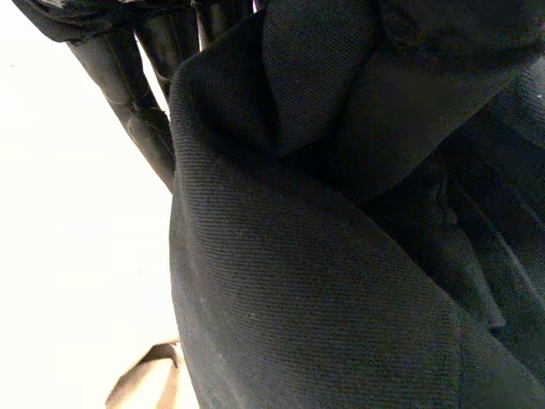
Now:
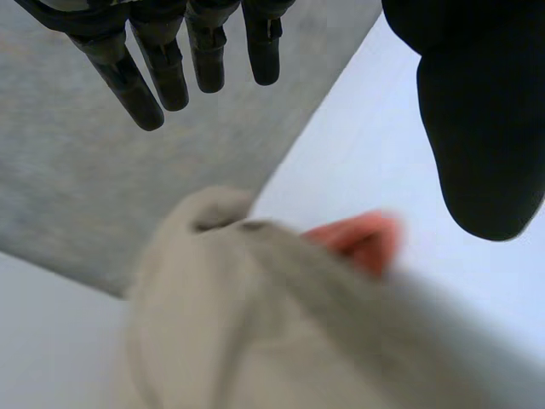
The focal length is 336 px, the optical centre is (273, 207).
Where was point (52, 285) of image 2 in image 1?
out of view
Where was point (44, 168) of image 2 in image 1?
out of view
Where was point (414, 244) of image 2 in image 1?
out of view
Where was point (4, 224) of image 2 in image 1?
out of view
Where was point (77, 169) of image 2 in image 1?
out of view
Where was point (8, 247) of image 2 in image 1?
out of view
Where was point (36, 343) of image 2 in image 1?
out of view
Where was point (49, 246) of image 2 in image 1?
out of view
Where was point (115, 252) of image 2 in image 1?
out of view
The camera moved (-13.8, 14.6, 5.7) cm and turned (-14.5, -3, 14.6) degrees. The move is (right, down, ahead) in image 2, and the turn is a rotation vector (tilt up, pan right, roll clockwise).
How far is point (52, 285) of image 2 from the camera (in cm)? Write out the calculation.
Same point in image 1: out of view, so can't triangulate
Estimated depth ≈ 50.9 cm
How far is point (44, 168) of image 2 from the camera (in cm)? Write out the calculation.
Same point in image 1: out of view, so can't triangulate
Estimated depth ≈ 50.5 cm
